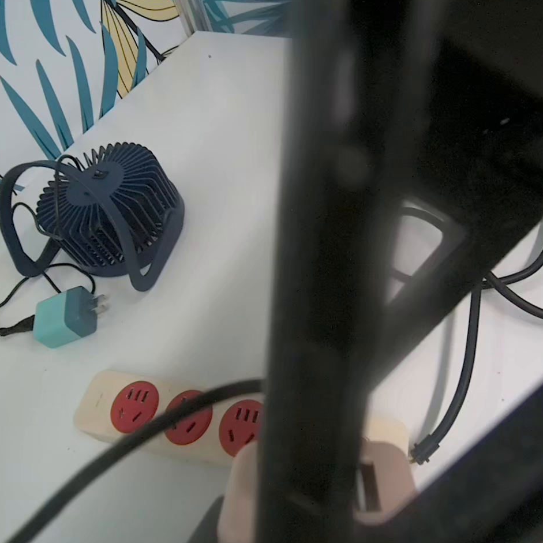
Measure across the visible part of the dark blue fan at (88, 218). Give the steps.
Physical size ≈ 12.4 cm
Opposite edges: (82, 268), (97, 149)
Size in the image = √((97 - 82)² + (268 - 149)²) = 120 px
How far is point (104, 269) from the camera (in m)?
0.400
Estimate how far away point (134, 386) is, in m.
0.299
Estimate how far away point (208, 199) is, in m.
0.449
